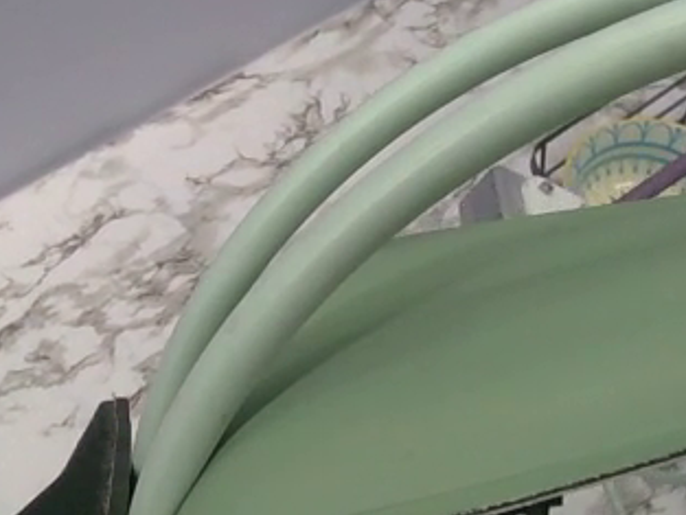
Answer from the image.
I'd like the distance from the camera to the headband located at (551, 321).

8.7 centimeters

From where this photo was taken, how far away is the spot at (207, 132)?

79.5 centimeters

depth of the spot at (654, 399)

7.7 centimeters

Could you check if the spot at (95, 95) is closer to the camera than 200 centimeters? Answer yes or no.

yes

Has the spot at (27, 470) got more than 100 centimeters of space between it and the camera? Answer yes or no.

no

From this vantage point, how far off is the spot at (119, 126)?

79.1 centimeters

